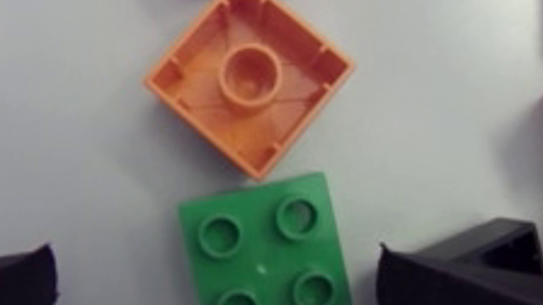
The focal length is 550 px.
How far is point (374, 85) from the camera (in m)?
0.132
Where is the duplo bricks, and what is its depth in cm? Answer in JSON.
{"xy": [263, 257], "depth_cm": 11.1}
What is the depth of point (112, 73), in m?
0.135
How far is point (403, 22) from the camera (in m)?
0.133
